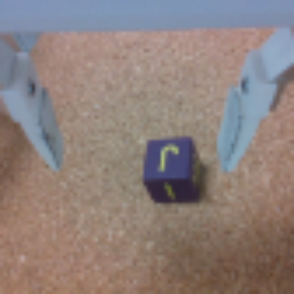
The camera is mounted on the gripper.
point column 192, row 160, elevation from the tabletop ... 2.8 cm.
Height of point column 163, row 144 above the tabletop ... 3.1 cm.
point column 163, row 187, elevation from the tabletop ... 2.1 cm.
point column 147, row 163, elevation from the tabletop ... 3.1 cm.
